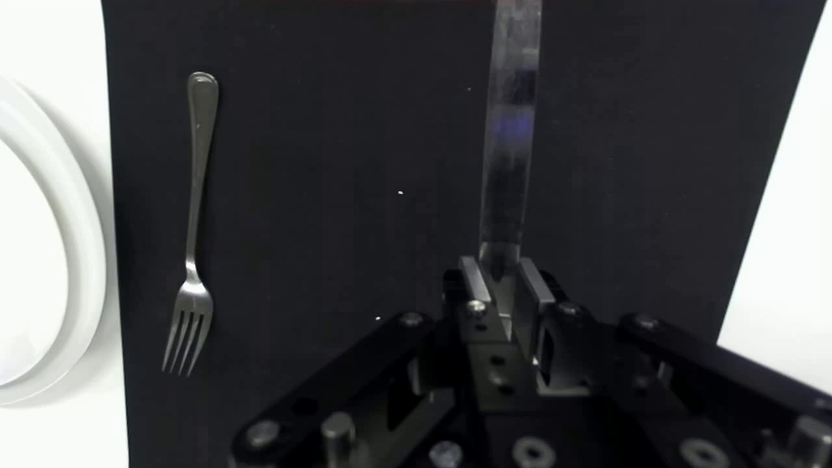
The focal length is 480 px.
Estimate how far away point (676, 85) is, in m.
0.25
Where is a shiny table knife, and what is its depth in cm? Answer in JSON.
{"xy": [511, 149], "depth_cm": 15.6}
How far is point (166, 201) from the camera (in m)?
0.29
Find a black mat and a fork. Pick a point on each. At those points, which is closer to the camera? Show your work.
Black mat: pixel (337, 195), depth ~ 28.1 cm
Fork: pixel (193, 301), depth ~ 30.9 cm
Depths: 28.1 < 30.9
Answer: black mat
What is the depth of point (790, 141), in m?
0.25
